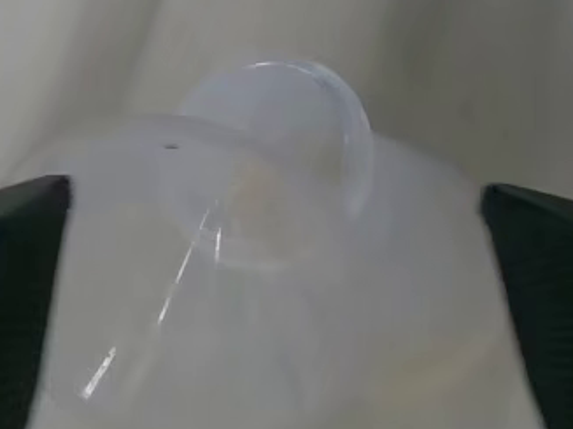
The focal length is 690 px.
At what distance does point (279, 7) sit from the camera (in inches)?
12.89

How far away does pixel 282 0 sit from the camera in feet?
1.079

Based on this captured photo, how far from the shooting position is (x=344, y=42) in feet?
1.001

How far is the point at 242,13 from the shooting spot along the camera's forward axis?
0.336m

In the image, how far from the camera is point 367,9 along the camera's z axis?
1.006 ft

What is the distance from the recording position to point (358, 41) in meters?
0.302

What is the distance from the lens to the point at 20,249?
0.076 meters
